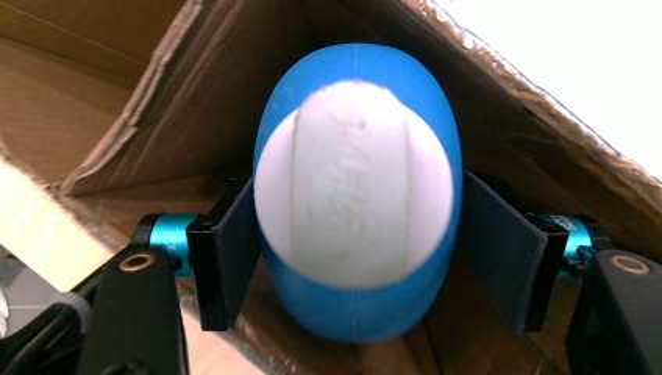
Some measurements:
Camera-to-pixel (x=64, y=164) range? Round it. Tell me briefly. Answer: The camera depth at pixel (x=64, y=164) is 11 centimeters.
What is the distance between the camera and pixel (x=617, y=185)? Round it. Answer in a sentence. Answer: From where the picture was taken, pixel (x=617, y=185) is about 8 centimeters away.
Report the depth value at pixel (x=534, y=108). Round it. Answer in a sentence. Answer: From where the picture was taken, pixel (x=534, y=108) is about 8 centimeters away.
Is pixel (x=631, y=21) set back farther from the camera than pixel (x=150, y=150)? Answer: Yep.
